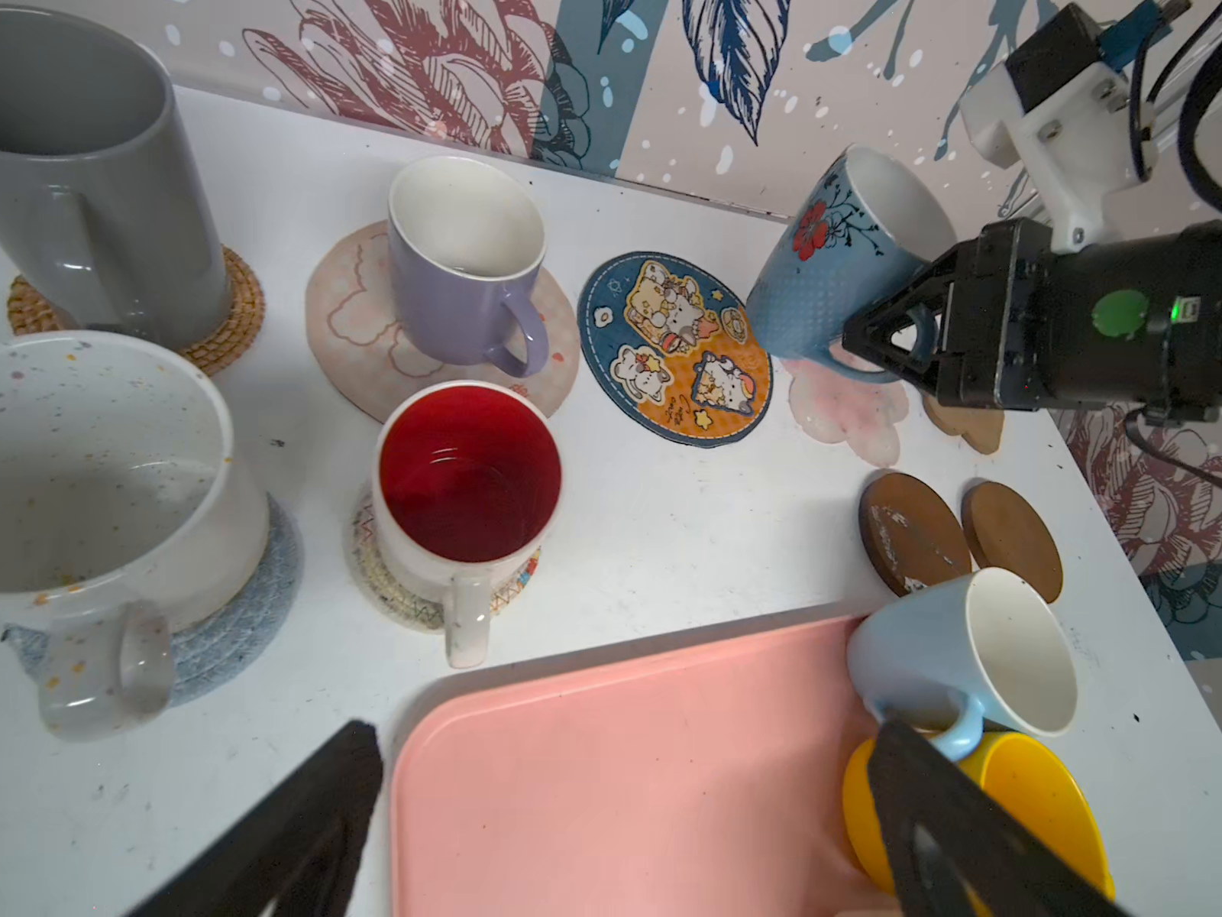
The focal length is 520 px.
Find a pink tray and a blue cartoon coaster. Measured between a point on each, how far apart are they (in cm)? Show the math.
Pink tray: at (632, 788), depth: about 27.6 cm
Blue cartoon coaster: at (678, 361), depth: about 42.2 cm
Offset in the image plane: about 24.1 cm
Depth offset = 42.2 - 27.6 = 14.6 cm
Straight-line distance = sqrt(offset in the image plane^2 + depth offset^2) = sqrt(24.1^2 + 14.6^2) = 28.2 cm
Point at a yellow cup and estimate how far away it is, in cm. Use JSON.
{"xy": [1014, 769], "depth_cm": 27.6}
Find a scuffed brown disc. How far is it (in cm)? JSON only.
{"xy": [1009, 536], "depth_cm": 47.5}
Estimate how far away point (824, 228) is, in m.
0.275
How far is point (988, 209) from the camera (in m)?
0.682
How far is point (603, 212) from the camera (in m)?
0.467
